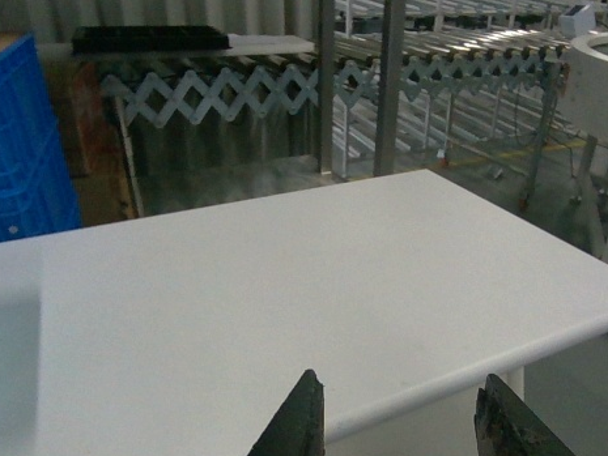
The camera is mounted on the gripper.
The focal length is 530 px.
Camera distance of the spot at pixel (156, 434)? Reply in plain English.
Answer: The spot at pixel (156, 434) appears at a camera distance of 41.8 cm.
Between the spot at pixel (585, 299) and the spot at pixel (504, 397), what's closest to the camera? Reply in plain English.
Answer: Measured from the camera, the closer of the spot at pixel (585, 299) and the spot at pixel (504, 397) is the spot at pixel (504, 397).
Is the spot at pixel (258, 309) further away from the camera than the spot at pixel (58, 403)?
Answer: yep
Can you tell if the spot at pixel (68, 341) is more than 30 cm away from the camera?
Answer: yep
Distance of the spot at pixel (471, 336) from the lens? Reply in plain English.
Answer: The depth at the spot at pixel (471, 336) is 53.1 cm.
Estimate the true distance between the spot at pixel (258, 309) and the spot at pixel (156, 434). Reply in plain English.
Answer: The segment joining the spot at pixel (258, 309) and the spot at pixel (156, 434) has a length of 19.2 cm.
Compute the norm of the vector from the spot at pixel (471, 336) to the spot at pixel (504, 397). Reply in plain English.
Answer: The Euclidean distance from the spot at pixel (471, 336) to the spot at pixel (504, 397) measures 47.7 cm.
